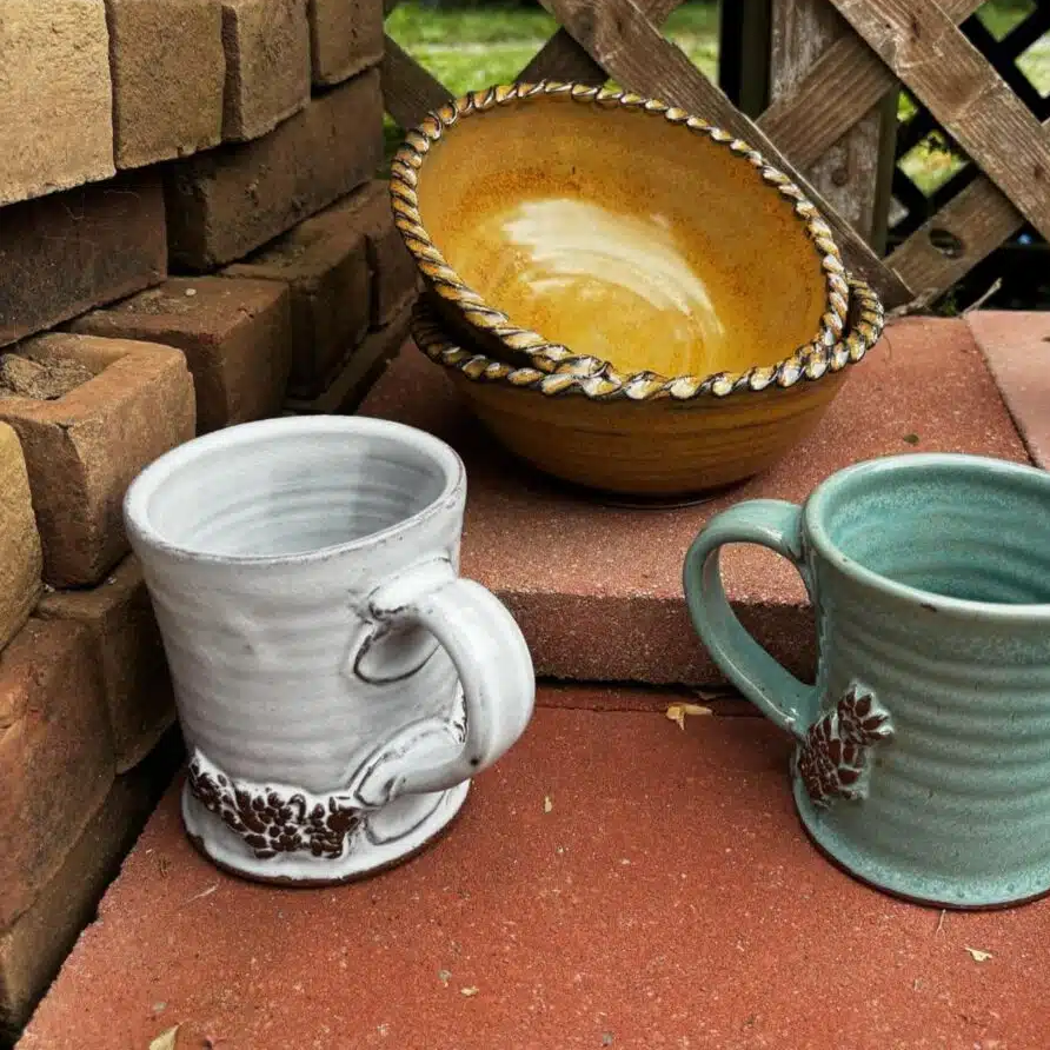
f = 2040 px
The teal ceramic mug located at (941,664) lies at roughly 52 cm from the camera.
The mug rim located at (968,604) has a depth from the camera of 52 cm.
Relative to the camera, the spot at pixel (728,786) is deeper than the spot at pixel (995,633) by 9 cm.
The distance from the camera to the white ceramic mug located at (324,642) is 53 cm.
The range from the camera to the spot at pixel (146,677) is 59 cm.
